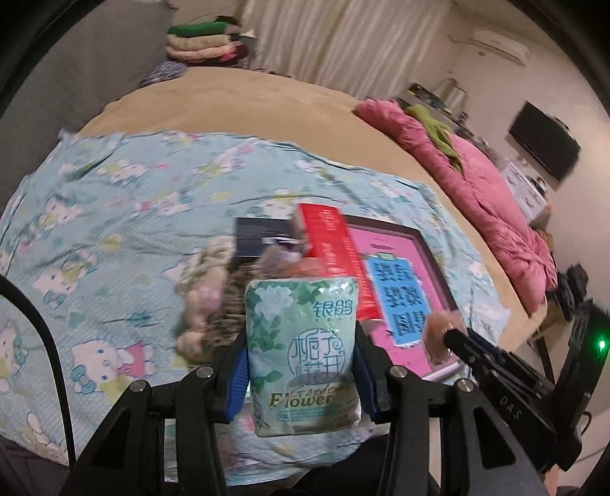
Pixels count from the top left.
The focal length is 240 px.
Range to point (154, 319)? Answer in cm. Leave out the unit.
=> 23.7
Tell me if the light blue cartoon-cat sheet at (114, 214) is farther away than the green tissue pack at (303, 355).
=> yes
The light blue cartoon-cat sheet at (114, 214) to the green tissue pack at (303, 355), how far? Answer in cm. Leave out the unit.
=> 39.5
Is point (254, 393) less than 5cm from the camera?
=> no
